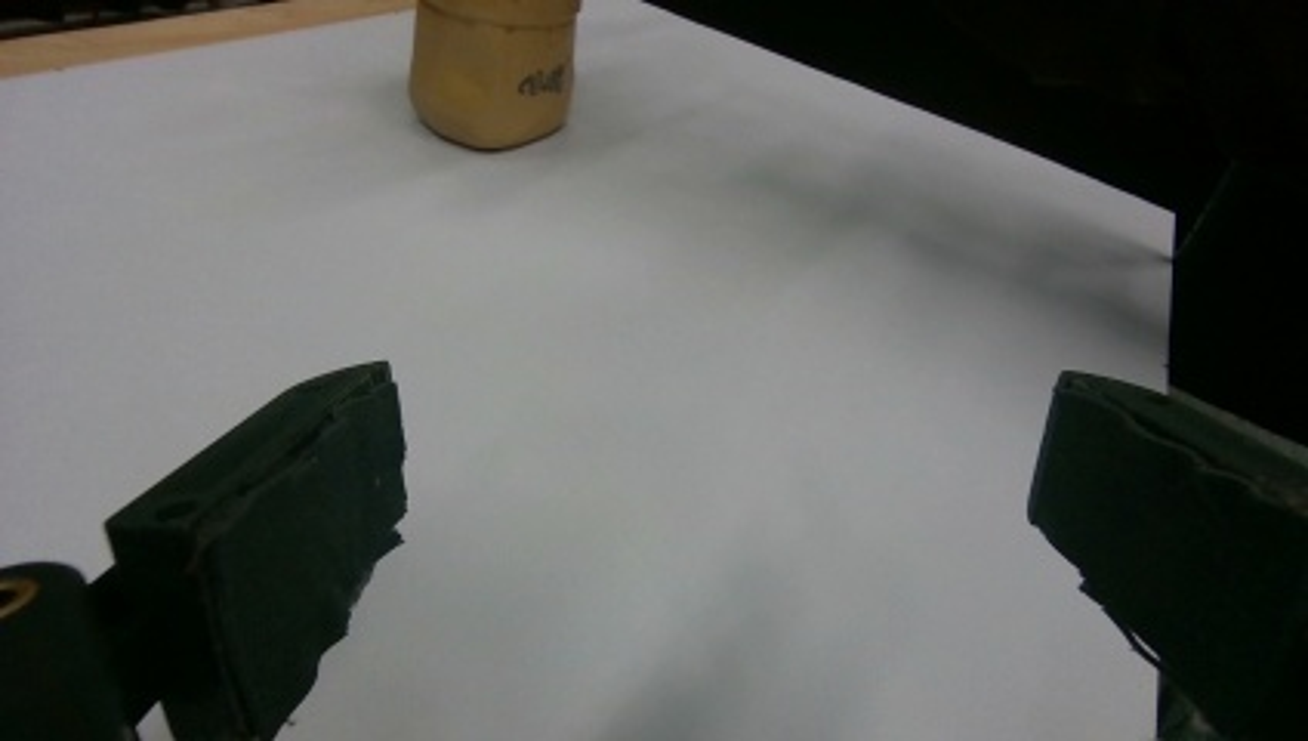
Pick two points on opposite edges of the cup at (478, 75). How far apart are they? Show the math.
True size ≈ 7.6 cm
Opposite edges: (411, 75), (569, 75)
Size in the image = 569 - 411 = 158 px
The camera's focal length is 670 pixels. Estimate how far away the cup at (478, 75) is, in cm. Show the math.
Distance from the camera = focal length × true size / size in the image = 670 × 7.6 / 158 = 32.2 cm
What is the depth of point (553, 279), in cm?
27.1
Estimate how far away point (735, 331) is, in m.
0.267
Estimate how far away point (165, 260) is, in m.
0.237
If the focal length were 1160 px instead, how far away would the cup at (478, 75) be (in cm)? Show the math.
Distance from the camera = focal length × true size / size in the image = 1160 × 7.6 / 158 = 55.8 cm
